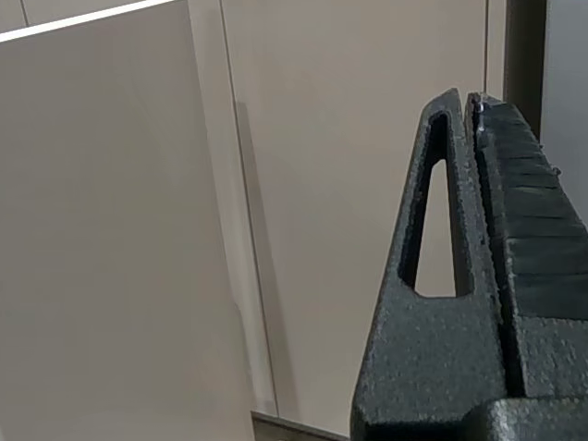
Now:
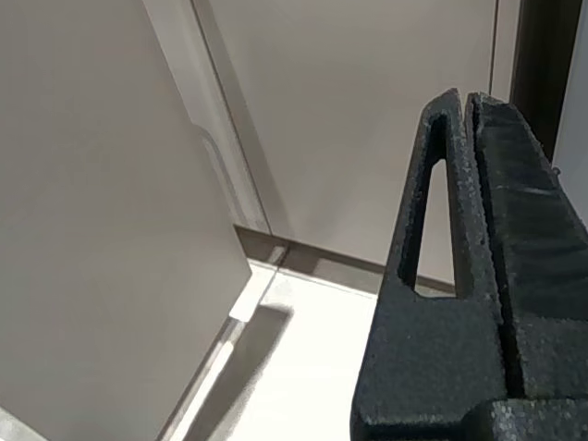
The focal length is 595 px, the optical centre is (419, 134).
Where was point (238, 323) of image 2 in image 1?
out of view
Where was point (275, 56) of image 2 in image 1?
[307, 230]
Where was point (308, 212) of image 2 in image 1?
[318, 390]
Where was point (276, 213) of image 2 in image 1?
[287, 395]
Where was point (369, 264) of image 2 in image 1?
out of view
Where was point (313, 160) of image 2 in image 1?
[329, 330]
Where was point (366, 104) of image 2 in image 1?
[379, 271]
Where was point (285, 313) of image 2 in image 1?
out of view
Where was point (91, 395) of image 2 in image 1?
out of view
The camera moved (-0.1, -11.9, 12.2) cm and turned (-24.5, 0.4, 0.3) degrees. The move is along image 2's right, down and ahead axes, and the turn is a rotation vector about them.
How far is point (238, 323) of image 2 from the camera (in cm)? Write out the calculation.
Same point in image 1: out of view, so can't triangulate
Estimated depth ≈ 85.9 cm
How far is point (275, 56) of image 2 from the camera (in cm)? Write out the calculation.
Same point in image 1: (307, 230)
Lens distortion: small
Without the rotation = (307, 230) rotated by (24.5, -0.4, -0.3) degrees = (300, -29)
Shift in y = -29 - 56 = -85 px
Pixels from centre = -29 - 134 = -163 px
Depth = (focal length × move down - pixels from centre × move ahead) / shift = (595 × (-11.9) - (-163) × 12.2) / (-85) = (-7080.5 - (-1988.6)) / (-85) = -5091.9 / (-85) = 59.9 cm
